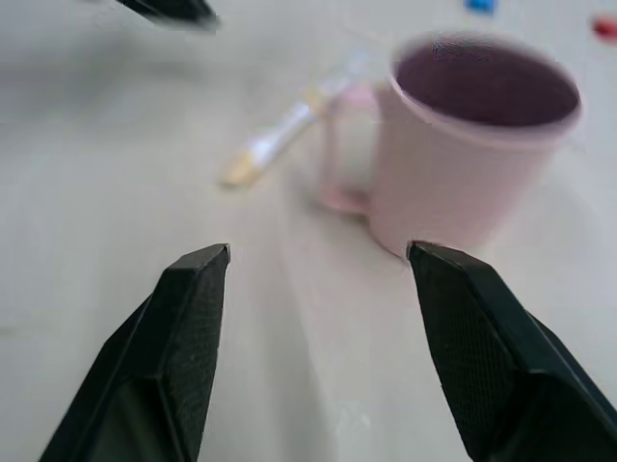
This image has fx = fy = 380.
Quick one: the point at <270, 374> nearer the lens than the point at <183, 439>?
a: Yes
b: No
b
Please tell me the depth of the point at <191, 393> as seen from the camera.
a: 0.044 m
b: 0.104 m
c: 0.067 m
c
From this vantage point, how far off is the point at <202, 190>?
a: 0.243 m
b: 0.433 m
a
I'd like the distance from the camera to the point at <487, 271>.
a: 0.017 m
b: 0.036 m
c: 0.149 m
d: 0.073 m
d
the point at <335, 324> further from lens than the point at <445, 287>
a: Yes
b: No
a
